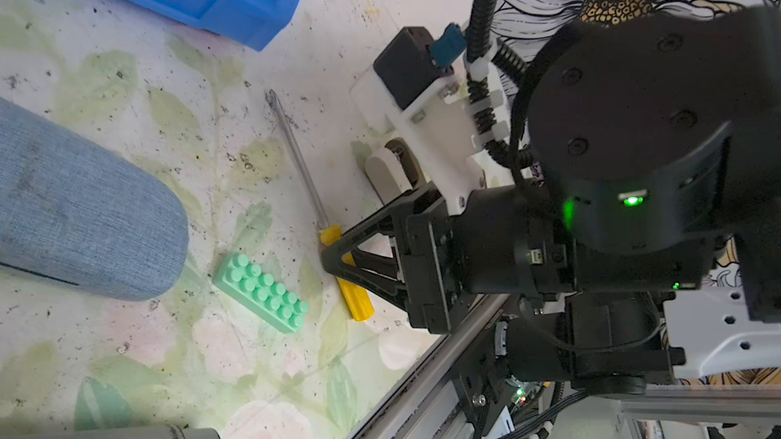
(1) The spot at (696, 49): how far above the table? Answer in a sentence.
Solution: Relative to the table, the height of the spot at (696, 49) is 0.218m.
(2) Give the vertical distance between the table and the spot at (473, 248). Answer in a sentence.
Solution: Relative to the table, the height of the spot at (473, 248) is 0.111m.
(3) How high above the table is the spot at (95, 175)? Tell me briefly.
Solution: The spot at (95, 175) is 0.031m above the table.
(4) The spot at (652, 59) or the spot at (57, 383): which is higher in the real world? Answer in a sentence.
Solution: Of the spot at (652, 59) and the spot at (57, 383), the spot at (652, 59) is higher.
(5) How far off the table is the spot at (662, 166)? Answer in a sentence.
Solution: Measured up from the table, the spot at (662, 166) is at 0.205m.
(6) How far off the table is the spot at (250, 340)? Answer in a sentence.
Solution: Relative to the table, the height of the spot at (250, 340) is 0.000m.
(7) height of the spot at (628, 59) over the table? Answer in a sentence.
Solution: Measured up from the table, the spot at (628, 59) is at 0.202m.
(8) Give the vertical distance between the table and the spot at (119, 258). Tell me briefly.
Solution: The spot at (119, 258) is 0.032m above the table.
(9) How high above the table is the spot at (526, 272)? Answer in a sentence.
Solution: Measured up from the table, the spot at (526, 272) is at 0.132m.
